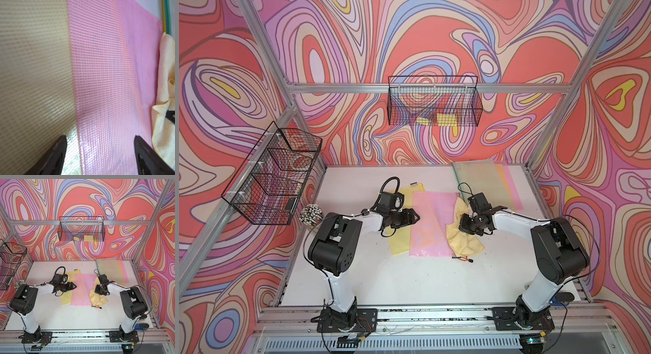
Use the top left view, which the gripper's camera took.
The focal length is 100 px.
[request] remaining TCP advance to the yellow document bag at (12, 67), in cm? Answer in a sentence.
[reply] The approach-axis offset between the TCP and the yellow document bag at (12, 67) is 0.8 centimetres.
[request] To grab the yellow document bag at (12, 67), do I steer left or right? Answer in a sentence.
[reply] In this image, the yellow document bag at (12, 67) sits on the gripper's left.
